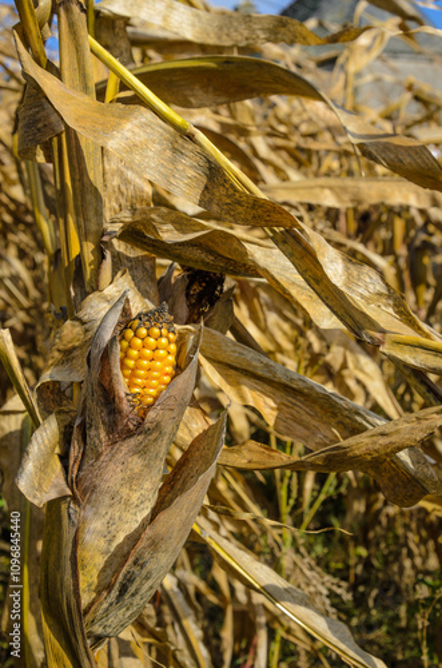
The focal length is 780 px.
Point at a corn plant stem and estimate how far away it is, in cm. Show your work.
Position in the image: (67, 219)
Opposite edges: (63, 132), (71, 317)
Size in pixels = √((71 − 63)² + (317 − 132)²) = 185 px
True size ≈ 14.2 cm
Distance = focal length × true size ÷ size in pixels = 780 × 14.2 ÷ 185 = 59.9 cm
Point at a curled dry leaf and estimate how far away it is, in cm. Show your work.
Position in the image: (119, 498)
Opposite edges: (82, 664), (124, 293)
Size in pixels = √((124 − 82)² + (664 − 293)²) = 373 px
True size ≈ 24.4 cm
Distance = focal length × true size ÷ size in pixels = 780 × 24.4 ÷ 373 = 51.0 cm
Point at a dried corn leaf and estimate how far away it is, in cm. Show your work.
Position in the image: (270, 263)
Opposite edges: (120, 215), (435, 336)
Size in pixels = √((435 − 120)² + (336 − 215)²) = 337 px
True size ≈ 24.7 cm
Distance = focal length × true size ÷ size in pixels = 780 × 24.7 ÷ 337 = 57.2 cm
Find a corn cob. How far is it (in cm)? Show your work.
Position in the image: (148, 357)
Opposite edges: (140, 417), (154, 309)
Size in pixels = √((154 − 140)² + (417 − 309)²) = 109 px
True size ≈ 7.3 cm
Distance = focal length × true size ÷ size in pixels = 780 × 7.3 ÷ 109 = 52.2 cm
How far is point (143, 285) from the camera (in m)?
0.611
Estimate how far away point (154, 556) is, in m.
0.510
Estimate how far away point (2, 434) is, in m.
0.770
